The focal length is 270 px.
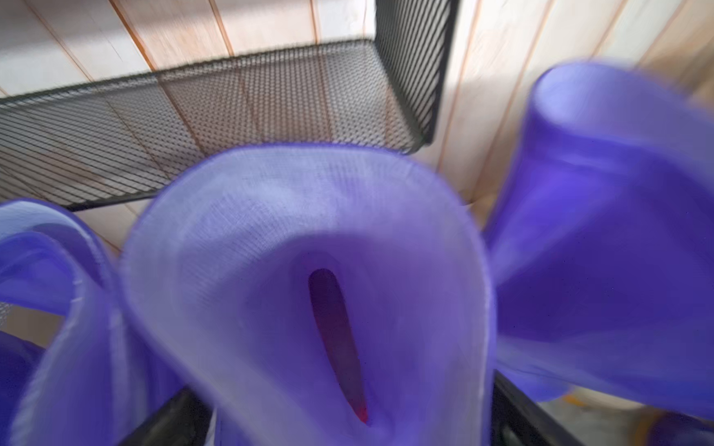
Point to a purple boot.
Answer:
(300, 231)

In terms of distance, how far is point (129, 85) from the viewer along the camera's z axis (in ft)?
0.723

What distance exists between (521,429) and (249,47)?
26.7 centimetres

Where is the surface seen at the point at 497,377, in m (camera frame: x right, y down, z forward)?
(0.043, 0.045, 0.085)

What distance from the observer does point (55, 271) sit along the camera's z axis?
0.121 meters

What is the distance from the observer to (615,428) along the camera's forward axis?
0.277 meters

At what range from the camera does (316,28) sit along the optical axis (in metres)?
0.219

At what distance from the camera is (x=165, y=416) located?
0.068 metres

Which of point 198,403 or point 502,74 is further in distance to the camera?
point 502,74

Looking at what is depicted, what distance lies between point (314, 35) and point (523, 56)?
0.205 metres

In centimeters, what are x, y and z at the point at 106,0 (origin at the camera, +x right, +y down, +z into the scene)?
(-17.1, -14.3, 18.2)

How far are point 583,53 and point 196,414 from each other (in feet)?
1.324

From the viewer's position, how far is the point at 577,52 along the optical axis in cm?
28.5

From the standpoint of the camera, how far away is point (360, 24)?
0.730 ft

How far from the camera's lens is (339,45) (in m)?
0.229

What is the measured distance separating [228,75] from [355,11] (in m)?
0.114

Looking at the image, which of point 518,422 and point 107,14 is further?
point 107,14

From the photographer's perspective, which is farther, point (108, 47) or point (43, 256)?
point (108, 47)
